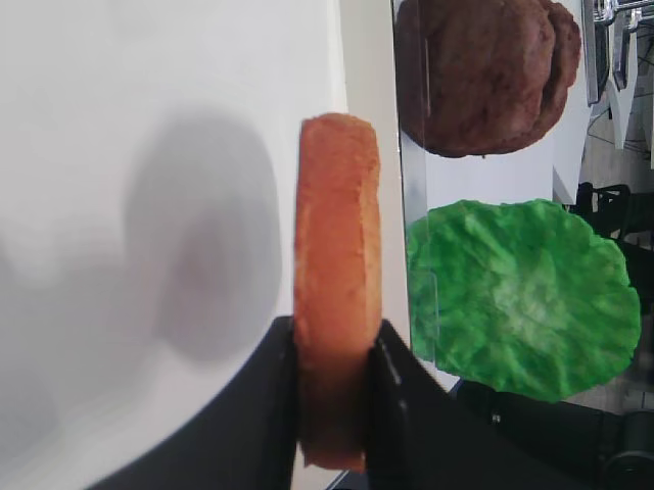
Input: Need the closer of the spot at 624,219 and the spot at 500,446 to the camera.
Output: The spot at 500,446
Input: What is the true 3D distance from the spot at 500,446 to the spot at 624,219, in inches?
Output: 204.4 in
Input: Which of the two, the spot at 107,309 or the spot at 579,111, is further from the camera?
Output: The spot at 579,111
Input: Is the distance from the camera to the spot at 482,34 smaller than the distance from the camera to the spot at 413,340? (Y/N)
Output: Y
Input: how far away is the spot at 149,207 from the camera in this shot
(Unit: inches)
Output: 6.7 in
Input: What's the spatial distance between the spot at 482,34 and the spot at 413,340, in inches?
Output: 6.4 in
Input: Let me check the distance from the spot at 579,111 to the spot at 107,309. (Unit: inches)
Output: 49.5 in
